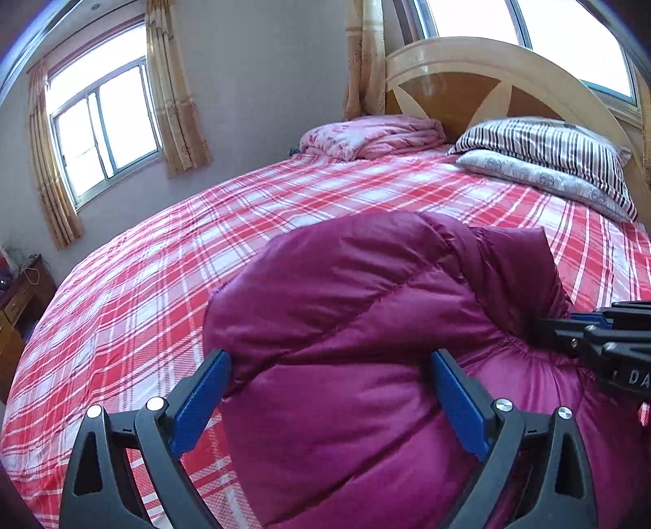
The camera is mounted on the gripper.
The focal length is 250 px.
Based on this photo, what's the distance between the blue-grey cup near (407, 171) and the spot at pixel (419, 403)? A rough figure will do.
Not in view.
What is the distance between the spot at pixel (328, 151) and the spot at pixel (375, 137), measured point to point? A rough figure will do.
8in.
